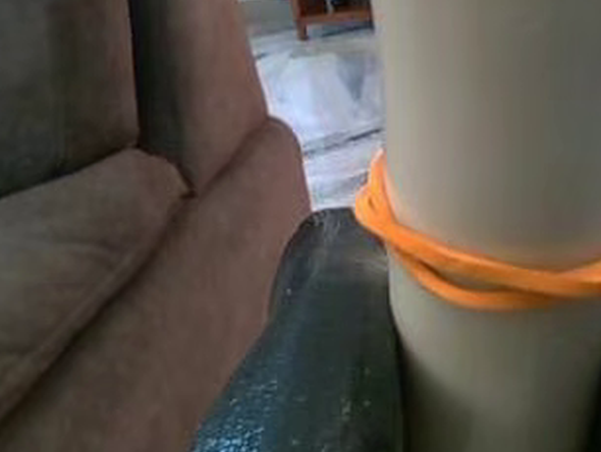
(1) Of the spot at 154,97 and the spot at 397,150, which has the smaller depth?
A. the spot at 154,97
B. the spot at 397,150
Solution: B.
(2) What distance separates the spot at 427,225 from the camera?
A. 0.287 meters
B. 0.028 meters
C. 0.061 meters
D. 0.132 meters
Solution: C.
(3) Tell me the distance between the camera and the spot at 97,175.
A. 0.578 meters
B. 0.833 meters
Solution: B.
(4) Guess how far the spot at 36,181 is from the lens.
A. 0.848 meters
B. 0.582 meters
Solution: A.
(5) depth of the spot at 576,433
A. 0.043 meters
B. 0.073 meters
Solution: B.
(6) Tell me the distance from the viewpoint to the spot at 387,358.
A. 0.135 meters
B. 0.048 meters
C. 0.068 meters
D. 0.096 meters
Solution: C.
(7) Could you work out the distance between the spot at 387,358 and the spot at 576,433?
Solution: 0.021 meters
